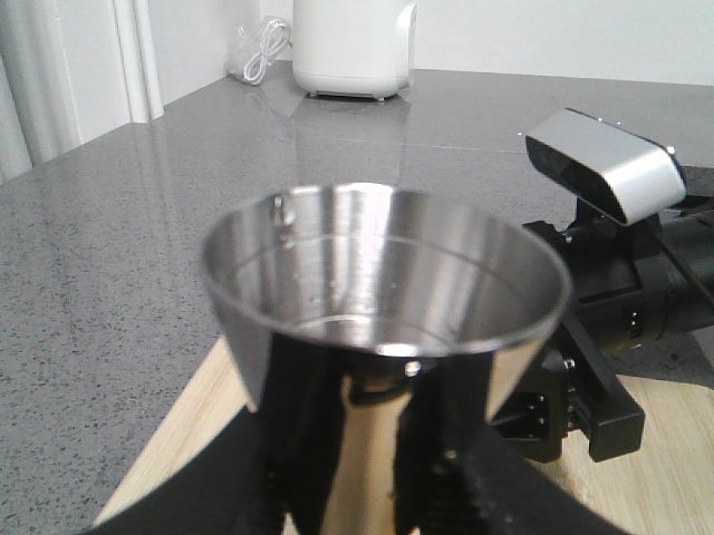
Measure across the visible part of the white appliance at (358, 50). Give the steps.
Real span ≈ 20.2 cm
Opposite edges: (292, 50), (412, 50)
Apparent span = 412 - 292 = 120 px
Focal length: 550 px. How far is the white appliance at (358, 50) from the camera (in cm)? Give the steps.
Distance = focal length * real span / apparent span = 550 * 20.2 / 120 = 92.6 cm
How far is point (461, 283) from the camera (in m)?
0.093
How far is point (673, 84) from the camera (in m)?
1.178
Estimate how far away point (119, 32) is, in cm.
72.6
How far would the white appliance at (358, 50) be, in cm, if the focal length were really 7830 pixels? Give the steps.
Distance = focal length * real span / apparent span = 7830 * 20.2 / 120 = 1318.0 cm
